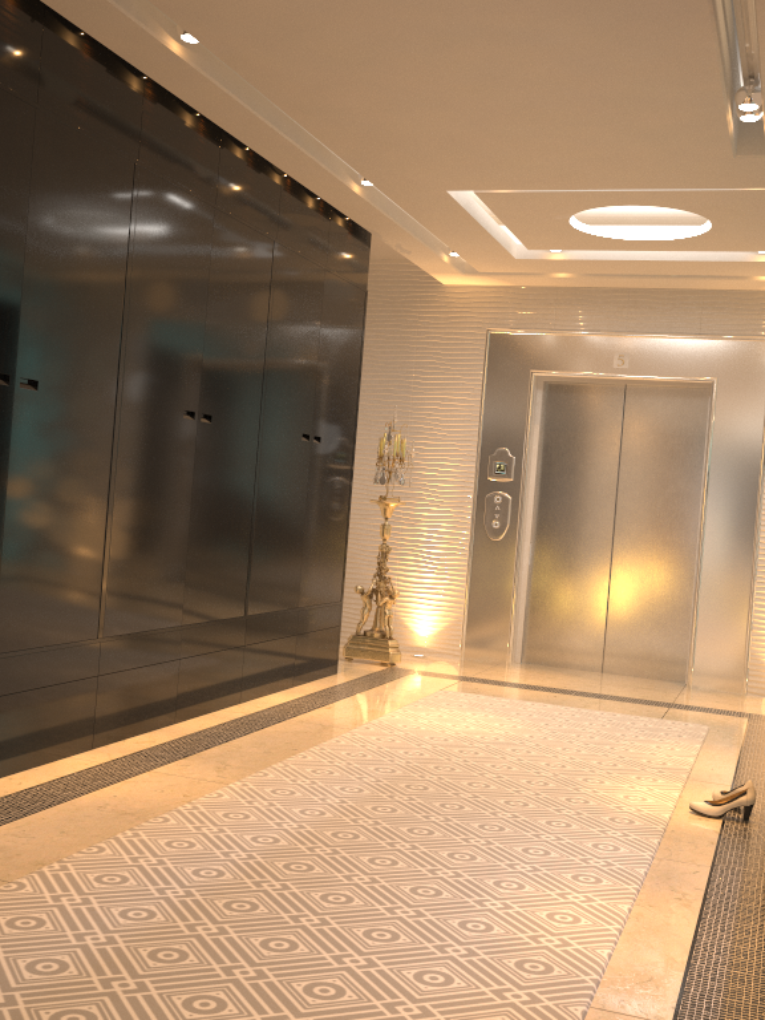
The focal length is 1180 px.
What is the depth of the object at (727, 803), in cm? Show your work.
Opposite edges: (690, 810), (755, 790)
Real span ≈ 25.4 cm
Span in the image = √((755 − 690)² + (810 − 790)²) = 68 px
Distance from the camera = focal length × real span ÷ span in the image = 1180 × 25.4 ÷ 68 = 440.8 cm
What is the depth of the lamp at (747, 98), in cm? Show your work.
Opposite edges: (746, 80), (750, 123)
Real span ≈ 16.4 cm
Span in the image = √((750 − 746)² + (123 − 80)²) = 43 px
Distance from the camera = focal length × real span ÷ span in the image = 1180 × 16.4 ÷ 43 = 450.0 cm
